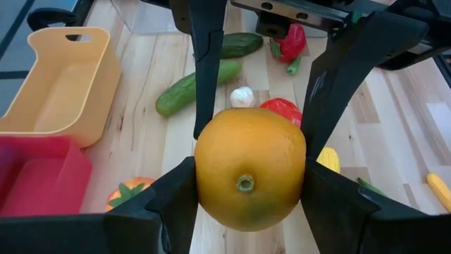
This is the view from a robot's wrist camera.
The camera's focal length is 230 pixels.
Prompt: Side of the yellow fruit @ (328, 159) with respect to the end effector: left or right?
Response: Right.

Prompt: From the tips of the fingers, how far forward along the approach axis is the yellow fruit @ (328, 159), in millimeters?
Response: About 179 mm.

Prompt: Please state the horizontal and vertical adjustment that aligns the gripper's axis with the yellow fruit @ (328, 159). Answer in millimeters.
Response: Right by 125 mm, down by 87 mm.

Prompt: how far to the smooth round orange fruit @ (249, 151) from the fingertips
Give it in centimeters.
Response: About 2.8 cm.

